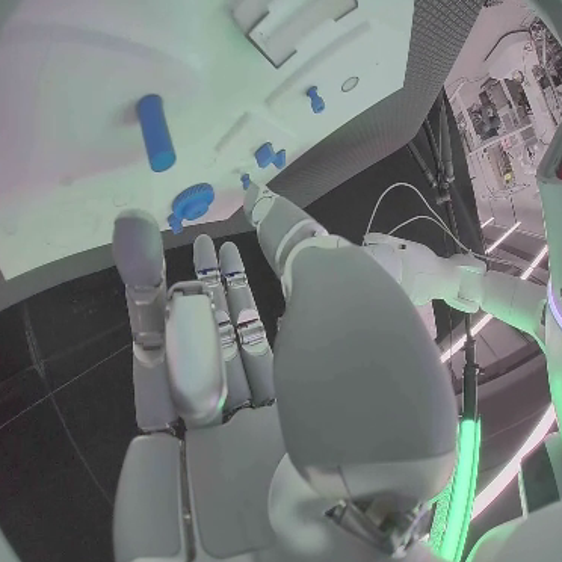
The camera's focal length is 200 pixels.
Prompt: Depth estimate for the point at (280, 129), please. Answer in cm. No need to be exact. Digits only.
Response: 22

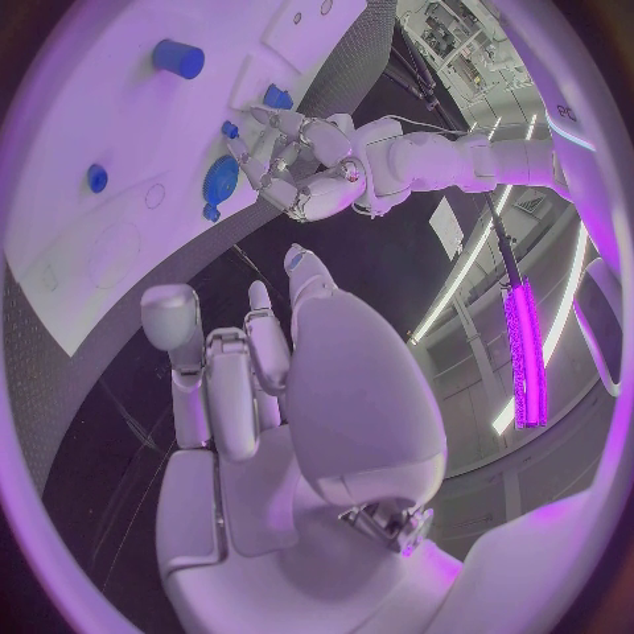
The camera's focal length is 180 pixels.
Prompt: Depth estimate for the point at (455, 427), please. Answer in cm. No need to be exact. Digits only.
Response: 167

